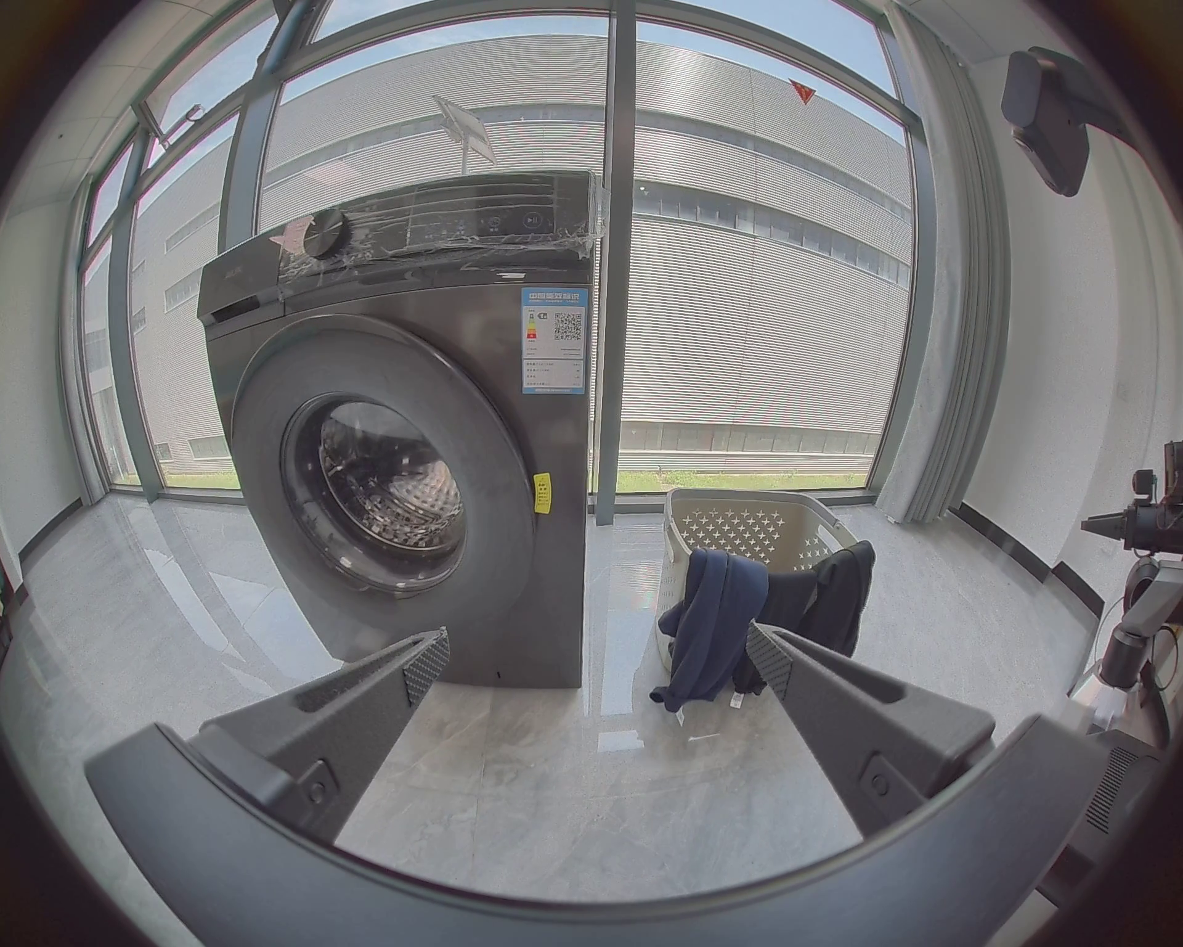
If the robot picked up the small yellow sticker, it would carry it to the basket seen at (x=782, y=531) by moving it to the right in the frame.
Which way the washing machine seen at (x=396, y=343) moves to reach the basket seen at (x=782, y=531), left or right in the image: right.
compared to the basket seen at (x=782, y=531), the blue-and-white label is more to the left in this shot.
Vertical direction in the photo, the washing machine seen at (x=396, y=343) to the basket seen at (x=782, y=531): down.
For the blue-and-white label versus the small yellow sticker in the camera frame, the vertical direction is up.
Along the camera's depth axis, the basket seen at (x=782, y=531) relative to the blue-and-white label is farther.
